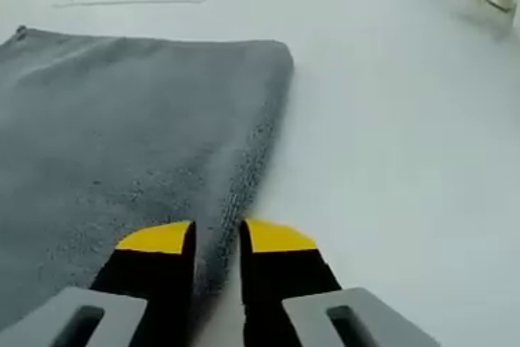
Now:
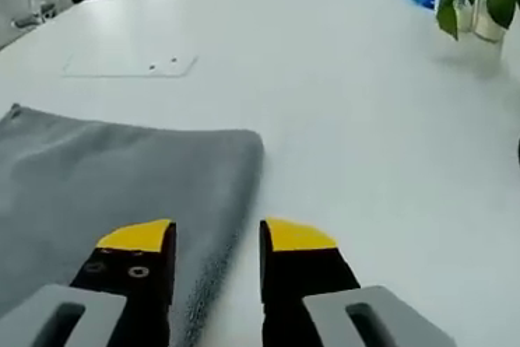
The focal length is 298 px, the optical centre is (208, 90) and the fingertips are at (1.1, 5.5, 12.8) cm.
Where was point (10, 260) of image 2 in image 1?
[9, 179]
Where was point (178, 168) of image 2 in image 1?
[199, 75]
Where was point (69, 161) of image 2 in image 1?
[78, 74]
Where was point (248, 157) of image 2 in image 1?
[275, 64]
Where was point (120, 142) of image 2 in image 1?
[136, 53]
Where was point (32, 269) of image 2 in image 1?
[34, 186]
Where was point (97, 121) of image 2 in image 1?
[109, 36]
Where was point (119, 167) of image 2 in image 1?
[134, 76]
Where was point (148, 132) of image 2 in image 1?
[166, 44]
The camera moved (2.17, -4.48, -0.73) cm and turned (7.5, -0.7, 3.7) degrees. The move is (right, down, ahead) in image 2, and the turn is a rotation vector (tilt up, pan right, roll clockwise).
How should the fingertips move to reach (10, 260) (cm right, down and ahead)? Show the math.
Same point in image 1: (9, 179)
Lens distortion: too large to triangulate
Depth by eye ≈ 17.6 cm
Right of the camera ≈ -16.5 cm
Down from the camera ≈ 14.2 cm
Offset = (right, down, depth) − fingertips = (-16.5, 14.2, 17.6) − (1.1, 5.5, 12.8) = (-17.6, 8.7, 4.8) cm
Would closing now pinch that exact spot? no
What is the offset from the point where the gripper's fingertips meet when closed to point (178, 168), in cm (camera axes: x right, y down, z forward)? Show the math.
Same point in image 1: (199, 75)
Lens distortion: small
With the camera's turn undone = (199, 75) rotated by (-7.5, 0.7, -3.7) degrees = (203, 115)
Parallax in y = 115 − 168 = -53 px
Pixels from centre = 115 − 90 = 25 px
Depth = (focal length × move down − pixels from centre × move ahead) ÷ parallax = (298 × (-4.48) − 25 × (-0.73)) ÷ (-53) = (-1335.04 − (-18.25)) ÷ (-53) = -1316.79 ÷ (-53) = 24.8 cm
Right of the camera ≈ -2.6 cm
Down from the camera ≈ 6.7 cm
Offset = (right, down, depth) − fingertips = (-2.6, 6.7, 24.8) − (1.1, 5.5, 12.8) = (-3.7, 1.2, 12.0) cm
Would closing now pinch that exact spot? no
